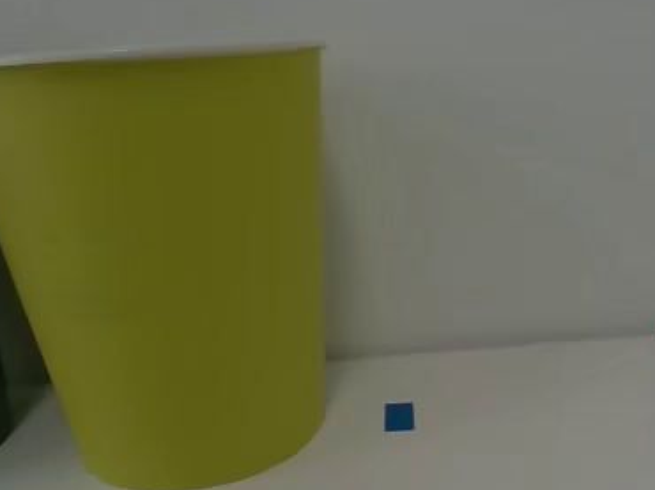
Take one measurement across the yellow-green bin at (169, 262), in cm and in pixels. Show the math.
Physical size ~ 16.5 cm
Edge pixels: (16, 283), (322, 265)
Size in pixels = sqrt((322 - 16)**2 + (283 - 265)**2) = 307 px
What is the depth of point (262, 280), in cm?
36.7
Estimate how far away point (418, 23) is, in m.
0.463
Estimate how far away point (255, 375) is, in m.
0.384
